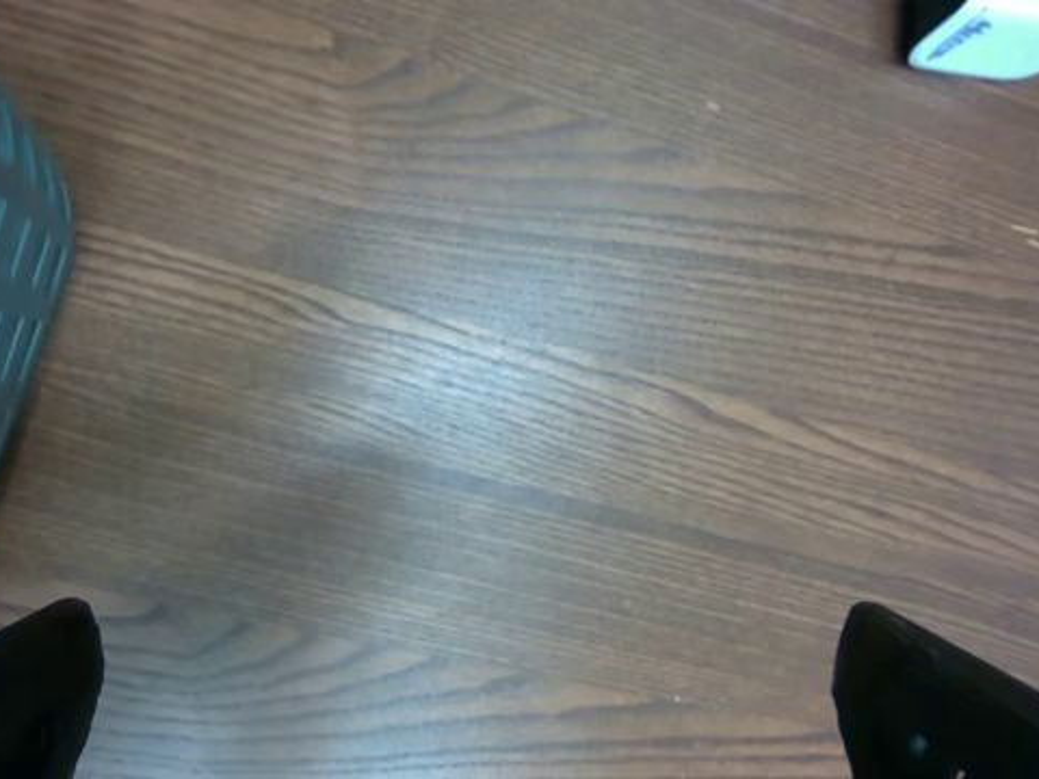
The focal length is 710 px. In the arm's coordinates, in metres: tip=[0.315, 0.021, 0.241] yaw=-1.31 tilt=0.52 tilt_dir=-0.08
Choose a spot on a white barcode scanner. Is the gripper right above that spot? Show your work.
White barcode scanner: pixel (988, 40)
Going straight down, the gripper lands at: (360, 476)
Error right in the image ≈ 0.324 m
Error up in the image ≈ 0.231 m
Image right, in the arm's axes = (cos(yaw), sin(yaw)) = (cos(-1.31), sin(-1.31)) = (0.258, -0.966)
Image up, in the arm's axes = (-sin(yaw), cos(yaw)) = (0.966, 0.258)
Move = error right × image right + error up × image up = 0.324 × (0.258, -0.966) + 0.231 × (0.966, 0.258) = (0.307, -0.253) m
Target = tip + move = (0.315, 0.021) + (0.307, -0.253) = (0.622, -0.232) m
Length of the move = √(0.307² + (-0.253)²) = 0.398 m
Lined up (within 0.02 m)? 0.398 ≥ 0.02, so no
